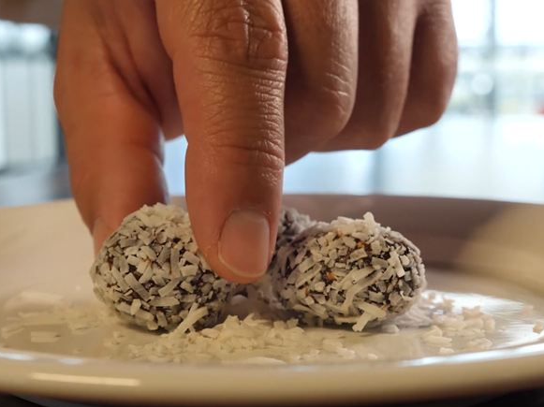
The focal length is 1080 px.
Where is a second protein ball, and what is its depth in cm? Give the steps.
Pixel: (348, 273)
Endpoints: (272, 277), (423, 269)
Size in the image = sqrt((423 - 272)^2 + (277 - 269)^2) = 151 px
Real size: about 3.0 cm
Depth = focal length * real size / size in the image = 1080 * 3.0 / 151 = 21.5 cm
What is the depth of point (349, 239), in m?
0.216
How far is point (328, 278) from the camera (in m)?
0.213
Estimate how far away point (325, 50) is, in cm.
24.7
